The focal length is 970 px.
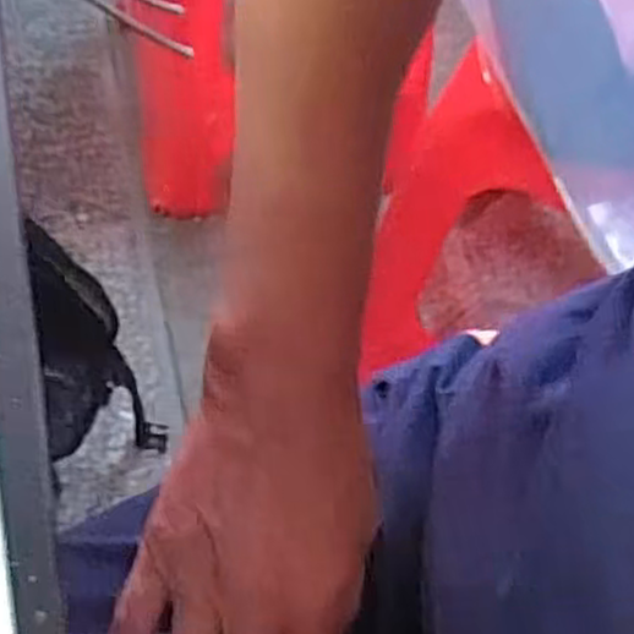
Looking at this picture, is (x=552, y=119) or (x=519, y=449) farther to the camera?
(x=552, y=119)

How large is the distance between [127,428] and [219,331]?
2.447 ft

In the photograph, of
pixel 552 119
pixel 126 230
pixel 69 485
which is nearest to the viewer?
pixel 552 119

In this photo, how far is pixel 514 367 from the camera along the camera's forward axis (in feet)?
1.252

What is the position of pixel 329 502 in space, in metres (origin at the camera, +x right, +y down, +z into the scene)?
(0.004, 0.068, 0.353)

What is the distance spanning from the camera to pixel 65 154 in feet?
4.316

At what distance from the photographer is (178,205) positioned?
1.205 metres

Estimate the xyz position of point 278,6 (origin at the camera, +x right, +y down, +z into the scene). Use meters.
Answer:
(-0.014, -0.107, 0.344)

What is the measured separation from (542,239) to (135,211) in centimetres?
52.2

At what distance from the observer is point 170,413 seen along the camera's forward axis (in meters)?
1.097

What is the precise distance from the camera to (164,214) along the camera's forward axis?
1228 mm

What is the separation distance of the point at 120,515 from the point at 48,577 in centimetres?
18.7

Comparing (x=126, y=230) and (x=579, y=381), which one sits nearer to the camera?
(x=579, y=381)

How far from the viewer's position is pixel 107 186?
4.241 ft

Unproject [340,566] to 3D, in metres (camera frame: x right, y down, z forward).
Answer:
(0.009, 0.093, 0.358)

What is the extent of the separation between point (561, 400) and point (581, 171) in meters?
0.359

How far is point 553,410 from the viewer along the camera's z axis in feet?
1.122

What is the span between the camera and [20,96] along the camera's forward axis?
1349 millimetres

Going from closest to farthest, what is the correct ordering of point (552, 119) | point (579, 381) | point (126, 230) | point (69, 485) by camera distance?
point (579, 381)
point (552, 119)
point (69, 485)
point (126, 230)

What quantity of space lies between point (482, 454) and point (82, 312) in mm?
539

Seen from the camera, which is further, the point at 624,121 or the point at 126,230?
the point at 126,230

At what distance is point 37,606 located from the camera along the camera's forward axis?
228mm

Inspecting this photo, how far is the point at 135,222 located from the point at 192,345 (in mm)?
214
